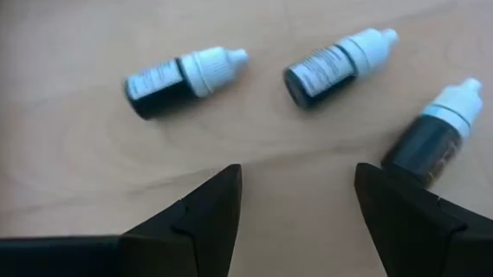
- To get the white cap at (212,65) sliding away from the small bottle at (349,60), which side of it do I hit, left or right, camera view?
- Right.
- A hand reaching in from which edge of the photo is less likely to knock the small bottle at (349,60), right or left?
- Left.
